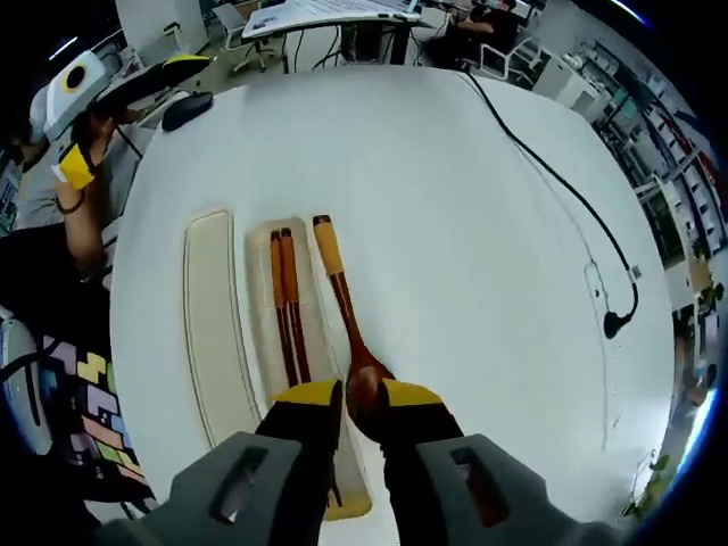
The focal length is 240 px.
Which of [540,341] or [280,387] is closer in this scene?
[280,387]

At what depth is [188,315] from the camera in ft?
0.544

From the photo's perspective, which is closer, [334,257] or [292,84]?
[334,257]

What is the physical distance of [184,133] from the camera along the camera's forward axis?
24.1 centimetres

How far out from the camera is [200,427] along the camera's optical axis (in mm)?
136

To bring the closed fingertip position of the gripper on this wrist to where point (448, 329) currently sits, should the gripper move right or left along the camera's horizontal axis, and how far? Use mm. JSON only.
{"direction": "right", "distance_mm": 58}

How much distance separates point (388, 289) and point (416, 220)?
0.228 ft

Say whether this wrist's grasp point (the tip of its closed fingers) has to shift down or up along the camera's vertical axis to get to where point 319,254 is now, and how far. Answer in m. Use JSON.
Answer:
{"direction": "up", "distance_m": 0.070}

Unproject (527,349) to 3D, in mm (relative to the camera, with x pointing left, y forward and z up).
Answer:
(-152, 174, -71)

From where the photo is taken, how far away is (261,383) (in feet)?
0.507

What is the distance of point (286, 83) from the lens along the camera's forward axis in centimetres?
27.9

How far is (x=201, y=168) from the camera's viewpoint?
21.7 centimetres

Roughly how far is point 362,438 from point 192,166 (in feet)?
1.085

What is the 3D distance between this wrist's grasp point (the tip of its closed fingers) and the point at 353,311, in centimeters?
5.8

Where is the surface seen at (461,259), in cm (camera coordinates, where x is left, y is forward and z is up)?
(-8.7, 19.7, 1.1)

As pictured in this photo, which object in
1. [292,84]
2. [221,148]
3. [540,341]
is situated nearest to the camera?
[540,341]

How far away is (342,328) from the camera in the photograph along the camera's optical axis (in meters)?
0.173

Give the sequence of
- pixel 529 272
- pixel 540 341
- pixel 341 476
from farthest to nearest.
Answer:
pixel 529 272 → pixel 540 341 → pixel 341 476

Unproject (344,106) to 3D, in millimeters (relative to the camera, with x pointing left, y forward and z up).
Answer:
(22, 258, 215)

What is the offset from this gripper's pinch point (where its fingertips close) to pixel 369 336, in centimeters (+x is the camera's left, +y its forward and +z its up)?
(0.5, 4.5, 0.8)

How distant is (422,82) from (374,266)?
1.126 ft

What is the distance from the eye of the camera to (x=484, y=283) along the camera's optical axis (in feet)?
0.629

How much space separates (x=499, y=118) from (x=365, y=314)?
1.199 ft

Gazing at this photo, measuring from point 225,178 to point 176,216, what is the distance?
0.224ft

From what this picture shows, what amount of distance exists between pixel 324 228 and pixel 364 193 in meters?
0.052

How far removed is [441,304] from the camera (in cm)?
18.4

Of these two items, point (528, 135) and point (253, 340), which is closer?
point (253, 340)
